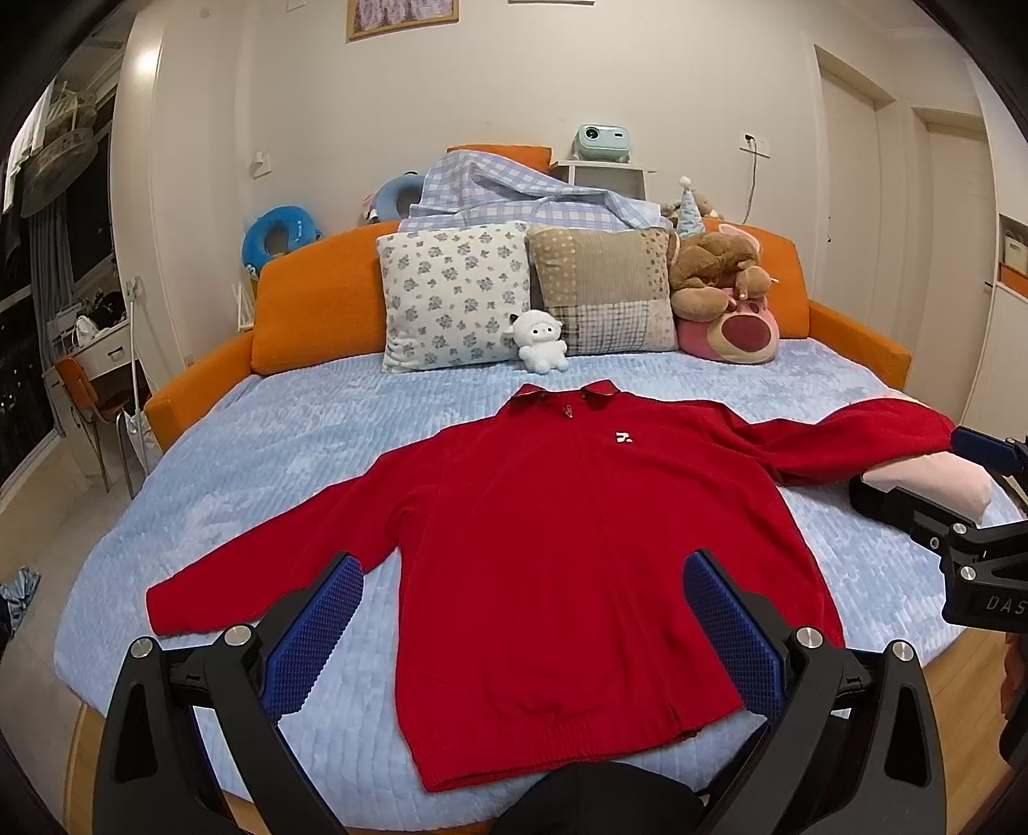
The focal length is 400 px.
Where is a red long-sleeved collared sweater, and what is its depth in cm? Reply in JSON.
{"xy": [565, 552], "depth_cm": 44.3}
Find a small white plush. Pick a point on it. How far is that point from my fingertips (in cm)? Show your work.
Where the fingertips would meet: at (515, 544), depth ≈ 13.1 cm
Small white plush: at (540, 341), depth ≈ 95.6 cm
Forward = object depth - fingertip depth = 95.6 - 13.1 = 82.5 cm
Right of the fingertips ≈ 6.1 cm
Down from the fingertips ≈ -27.8 cm
Total distance = √(forward² + right² + down²) = √(82.5² + 6.1² + (-27.8)²) = 87.3 cm
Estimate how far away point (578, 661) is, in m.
0.322
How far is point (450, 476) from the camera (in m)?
0.593
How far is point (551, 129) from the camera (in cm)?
111.4
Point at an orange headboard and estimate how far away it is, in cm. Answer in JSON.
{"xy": [310, 307], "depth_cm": 105.5}
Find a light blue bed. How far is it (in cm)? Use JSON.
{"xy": [270, 449], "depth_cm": 72.2}
